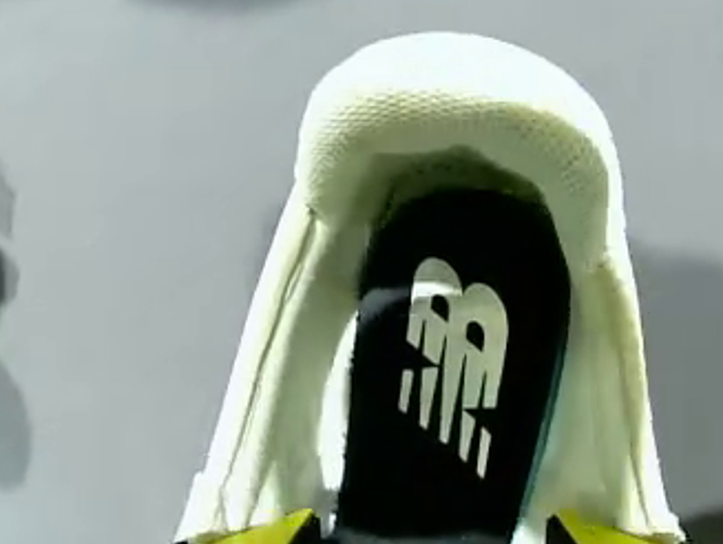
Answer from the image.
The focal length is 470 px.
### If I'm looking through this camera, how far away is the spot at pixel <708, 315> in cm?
15.4 cm

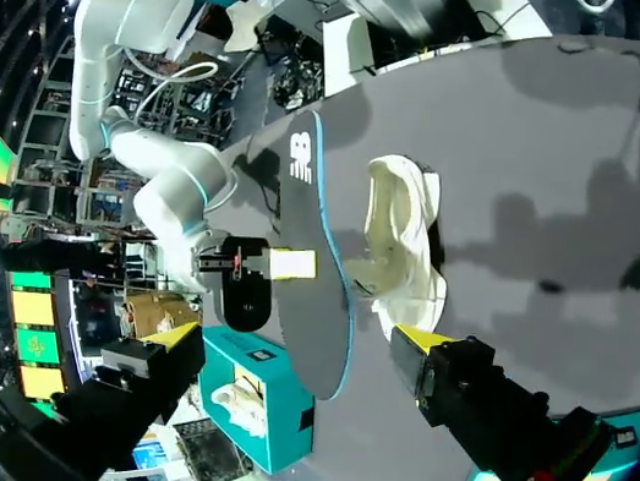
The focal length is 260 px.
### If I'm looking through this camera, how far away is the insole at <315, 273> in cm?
21.1 cm

